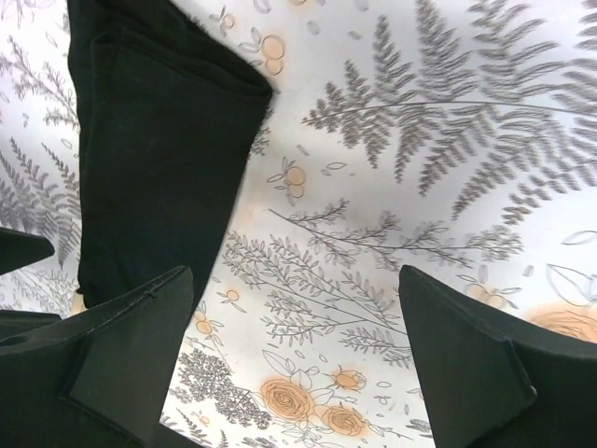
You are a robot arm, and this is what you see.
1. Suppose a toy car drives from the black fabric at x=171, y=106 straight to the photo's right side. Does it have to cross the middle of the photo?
yes
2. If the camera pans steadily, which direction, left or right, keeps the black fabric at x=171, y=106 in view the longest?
left
